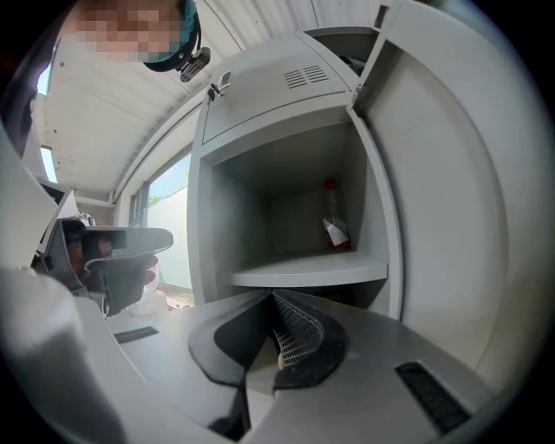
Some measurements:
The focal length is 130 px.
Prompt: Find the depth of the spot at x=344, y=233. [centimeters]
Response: The depth of the spot at x=344, y=233 is 35.4 centimeters.

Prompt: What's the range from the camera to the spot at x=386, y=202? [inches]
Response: The z-distance from the camera to the spot at x=386, y=202 is 4.1 inches.

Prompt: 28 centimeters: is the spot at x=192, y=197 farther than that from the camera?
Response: No.

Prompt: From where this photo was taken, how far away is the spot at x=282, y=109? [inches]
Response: The spot at x=282, y=109 sits 5.8 inches from the camera.

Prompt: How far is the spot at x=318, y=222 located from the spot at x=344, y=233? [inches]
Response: A straight line from the spot at x=318, y=222 to the spot at x=344, y=233 would be 6.3 inches long.

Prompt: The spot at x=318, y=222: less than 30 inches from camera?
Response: Yes.

